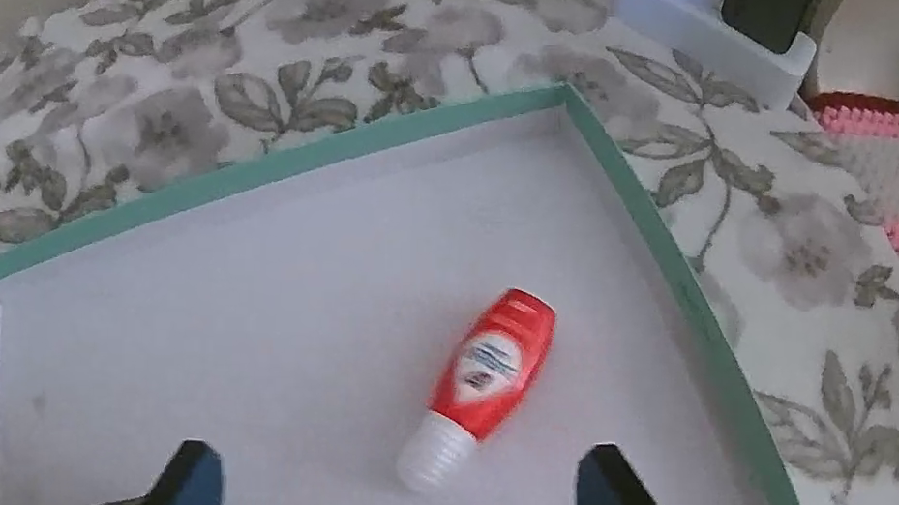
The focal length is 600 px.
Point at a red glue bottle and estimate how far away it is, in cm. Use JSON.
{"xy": [504, 348], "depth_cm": 19.6}
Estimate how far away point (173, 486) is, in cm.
9.1
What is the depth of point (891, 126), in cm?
26.9
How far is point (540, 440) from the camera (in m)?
0.20
